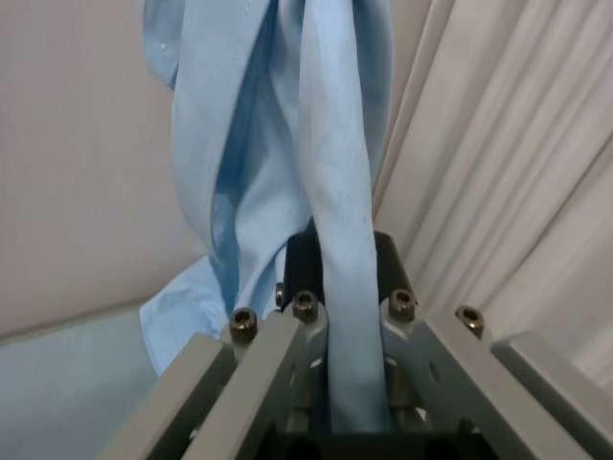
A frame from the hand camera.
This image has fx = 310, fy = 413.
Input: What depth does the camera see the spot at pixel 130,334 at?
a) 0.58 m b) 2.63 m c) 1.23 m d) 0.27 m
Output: a) 0.58 m
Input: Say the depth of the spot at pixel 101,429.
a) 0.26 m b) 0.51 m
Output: b) 0.51 m
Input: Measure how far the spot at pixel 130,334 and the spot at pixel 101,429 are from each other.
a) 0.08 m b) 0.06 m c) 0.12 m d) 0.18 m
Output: c) 0.12 m
